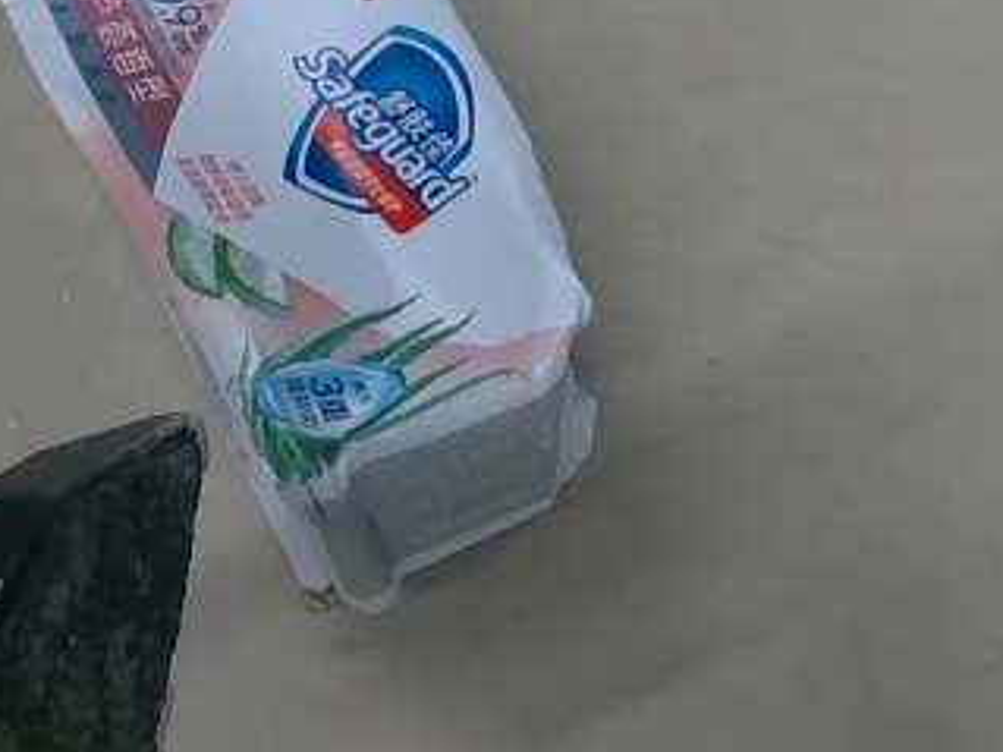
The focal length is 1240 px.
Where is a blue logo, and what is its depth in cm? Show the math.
Location: (382, 146)
Edges: (304, 120), (473, 135)
Size in the image = sqrt((473 - 304)^2 + (135 - 120)^2) = 170 px
Actual size: about 2.3 cm
Depth = focal length * actual size / size in the image = 1240 * 2.3 / 170 = 16.8 cm
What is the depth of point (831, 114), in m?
0.208
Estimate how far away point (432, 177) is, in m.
0.164
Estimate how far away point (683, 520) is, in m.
0.174
